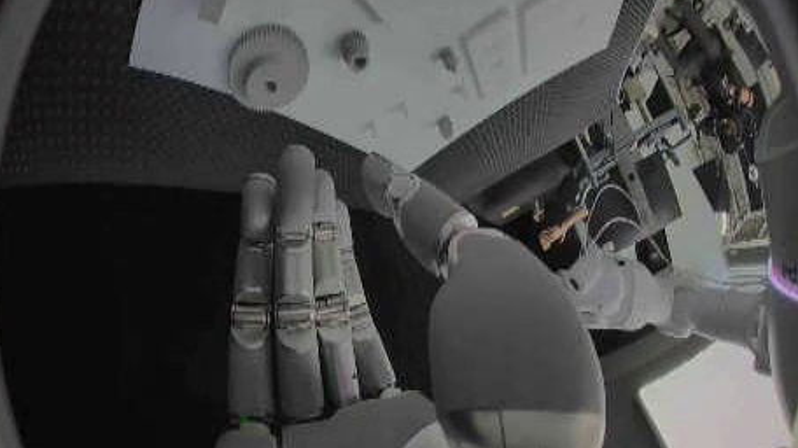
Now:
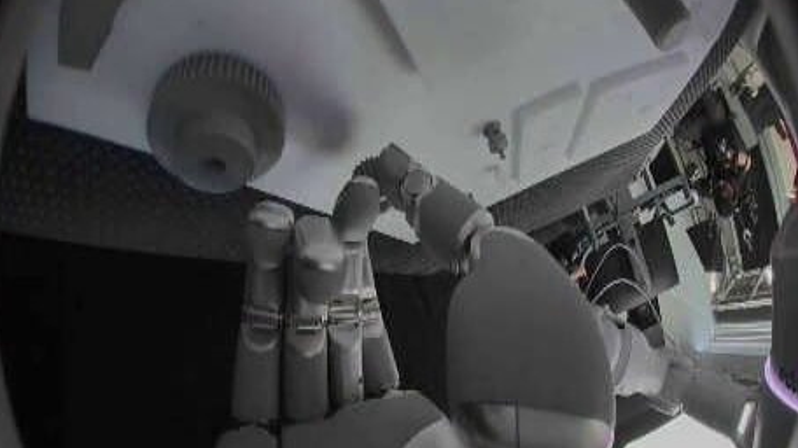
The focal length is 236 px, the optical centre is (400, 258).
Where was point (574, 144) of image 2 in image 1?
[526, 61]
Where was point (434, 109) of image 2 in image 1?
[400, 44]
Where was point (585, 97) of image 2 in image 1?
[515, 17]
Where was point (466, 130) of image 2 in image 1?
[427, 56]
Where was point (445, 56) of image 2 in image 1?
[396, 8]
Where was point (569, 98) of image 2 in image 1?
[499, 19]
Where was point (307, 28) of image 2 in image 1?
[319, 6]
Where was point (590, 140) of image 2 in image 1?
[542, 57]
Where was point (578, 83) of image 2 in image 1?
[505, 7]
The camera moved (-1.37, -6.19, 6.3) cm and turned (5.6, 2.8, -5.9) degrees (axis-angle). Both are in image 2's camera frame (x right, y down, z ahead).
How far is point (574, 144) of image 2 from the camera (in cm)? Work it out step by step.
Match in image 1: (526, 61)
Lens distortion: too large to triangulate
Depth ≈ 18.9 cm
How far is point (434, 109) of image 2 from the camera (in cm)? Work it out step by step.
Match in image 1: (400, 44)
Lens distortion: too large to triangulate
Depth ≈ 12.1 cm
